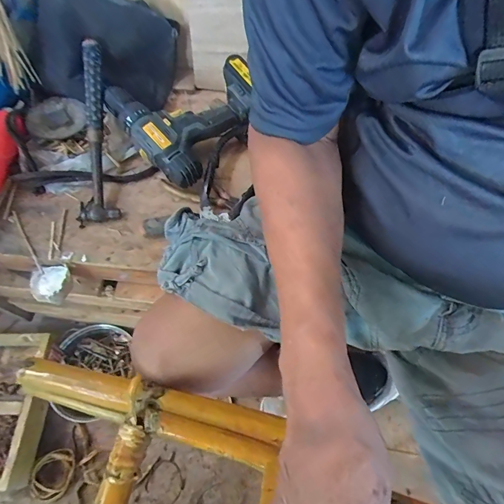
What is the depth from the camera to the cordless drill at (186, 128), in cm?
54.4
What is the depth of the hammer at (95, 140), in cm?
53.3
